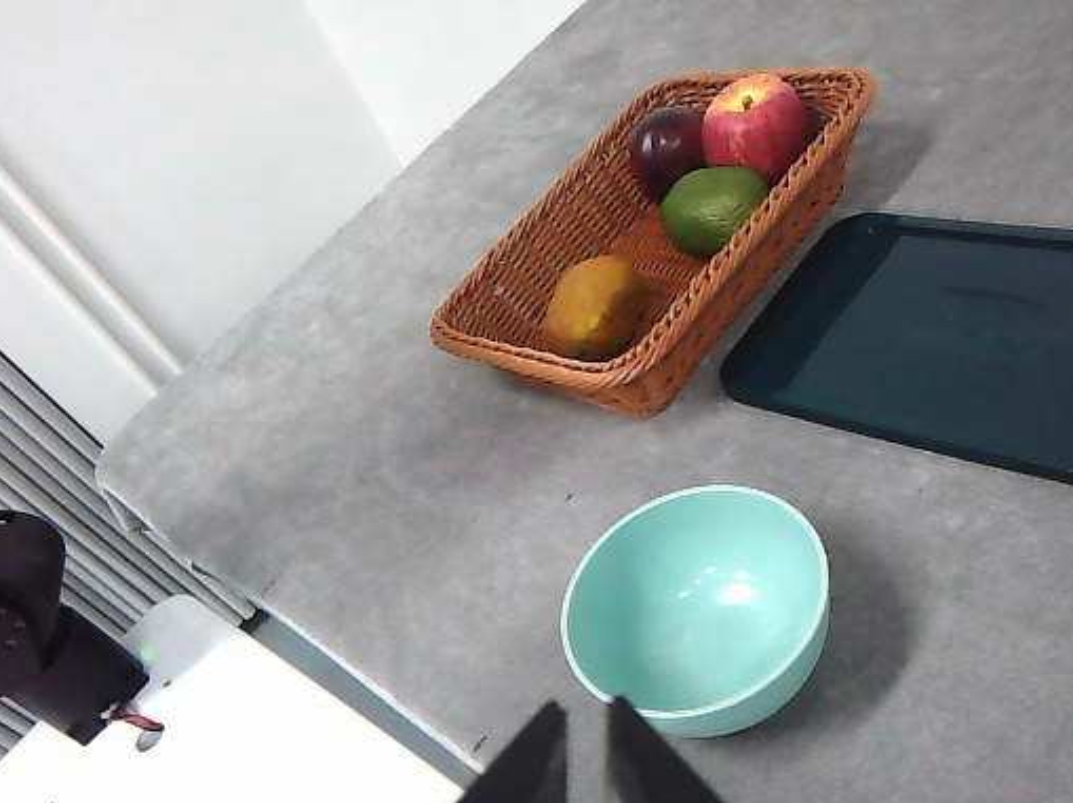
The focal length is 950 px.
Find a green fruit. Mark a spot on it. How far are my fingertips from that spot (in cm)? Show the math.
Where the fingertips would meet: pixel (589, 731), depth ≈ 12.3 cm
Green fruit: pixel (707, 201), depth ≈ 59.6 cm
Ahead = object depth − fingertip depth = 59.6 − 12.3 = 47.3 cm
Right of the fingertips ≈ 7.7 cm
Down from the fingertips ≈ -21.9 cm
Distance = √(ahead² + right² + down²) = √(47.3² + 7.7² + (-21.9)²) = 52.7 cm
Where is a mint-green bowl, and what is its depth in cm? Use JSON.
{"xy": [694, 612], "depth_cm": 46.7}
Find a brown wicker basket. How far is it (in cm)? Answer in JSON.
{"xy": [595, 211], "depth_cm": 68.9}
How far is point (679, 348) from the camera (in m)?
0.552
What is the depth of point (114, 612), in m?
1.611
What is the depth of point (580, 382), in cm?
53.2
